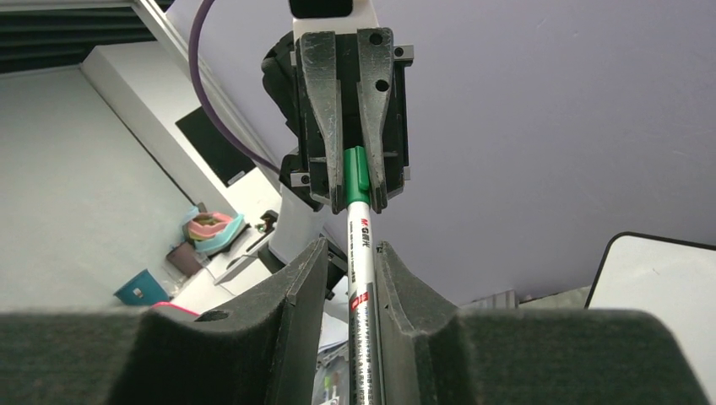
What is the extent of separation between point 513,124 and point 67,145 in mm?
3218

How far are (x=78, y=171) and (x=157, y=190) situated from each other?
563 mm

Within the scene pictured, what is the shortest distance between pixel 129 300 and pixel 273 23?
93.79 inches

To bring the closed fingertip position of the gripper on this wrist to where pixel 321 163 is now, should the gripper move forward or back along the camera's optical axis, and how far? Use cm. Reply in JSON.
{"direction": "forward", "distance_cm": 7.7}

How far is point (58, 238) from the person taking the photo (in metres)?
2.338

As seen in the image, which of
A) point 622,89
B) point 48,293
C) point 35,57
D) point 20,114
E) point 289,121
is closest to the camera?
point 289,121

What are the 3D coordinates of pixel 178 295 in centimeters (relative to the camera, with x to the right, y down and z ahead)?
(-134.5, 68.6, 263.1)

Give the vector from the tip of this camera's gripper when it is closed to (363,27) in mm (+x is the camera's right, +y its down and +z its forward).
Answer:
(5, -131, 86)

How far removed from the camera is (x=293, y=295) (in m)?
0.087

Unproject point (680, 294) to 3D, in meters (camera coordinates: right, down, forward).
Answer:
(0.343, 0.102, 0.393)

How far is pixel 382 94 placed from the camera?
0.667ft

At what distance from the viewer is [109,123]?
3044mm

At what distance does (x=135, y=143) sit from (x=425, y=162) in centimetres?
325.1

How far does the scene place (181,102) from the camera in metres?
3.379

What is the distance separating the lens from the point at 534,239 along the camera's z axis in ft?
2.310

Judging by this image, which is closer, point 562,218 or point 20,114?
point 562,218

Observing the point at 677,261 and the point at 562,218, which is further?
the point at 562,218

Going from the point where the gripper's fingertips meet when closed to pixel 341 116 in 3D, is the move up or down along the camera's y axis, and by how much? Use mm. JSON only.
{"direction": "up", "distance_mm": 64}

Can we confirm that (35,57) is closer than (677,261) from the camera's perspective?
No

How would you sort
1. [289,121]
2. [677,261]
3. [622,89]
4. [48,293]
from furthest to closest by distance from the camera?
[48,293] → [622,89] → [677,261] → [289,121]

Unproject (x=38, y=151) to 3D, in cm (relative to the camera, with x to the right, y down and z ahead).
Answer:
(-225.9, -34.2, 250.7)

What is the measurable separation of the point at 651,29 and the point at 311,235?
1.792 feet

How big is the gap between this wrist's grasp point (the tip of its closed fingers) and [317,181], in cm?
8.8

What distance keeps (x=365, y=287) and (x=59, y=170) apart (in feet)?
10.664

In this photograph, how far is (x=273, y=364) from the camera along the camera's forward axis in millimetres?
66

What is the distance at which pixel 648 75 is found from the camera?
52.8cm

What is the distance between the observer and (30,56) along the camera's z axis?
9.001ft
